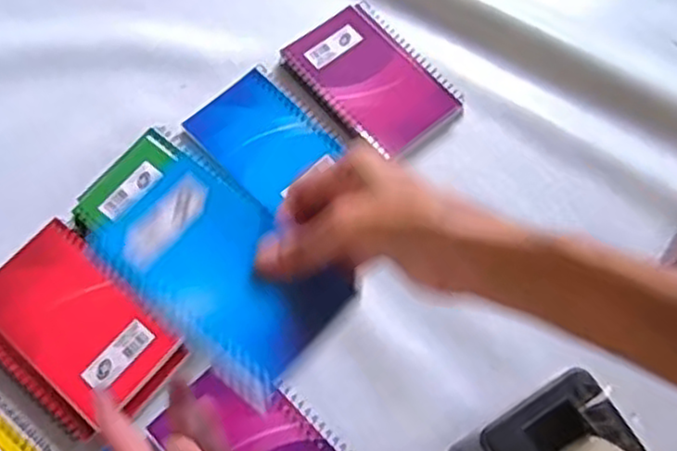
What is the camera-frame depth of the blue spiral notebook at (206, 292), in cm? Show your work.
Edges: (138, 195), (312, 345)
Actual size parallel to the image plane ≈ 12.4 cm
Size in pixels = √((312 - 138)² + (345 - 195)²) = 230 px
Focal length ≈ 730 px
Depth = focal length × actual size / size in pixels = 730 × 12.4 / 230 = 39.4 cm
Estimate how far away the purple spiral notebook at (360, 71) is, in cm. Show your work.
Edges: (315, 27), (428, 140)
Actual size parallel to the image plane ≈ 13.1 cm
Size in pixels = √((428 - 315)² + (140 - 27)²) = 160 px
Depth = focal length × actual size / size in pixels = 730 × 13.1 / 160 = 59.8 cm
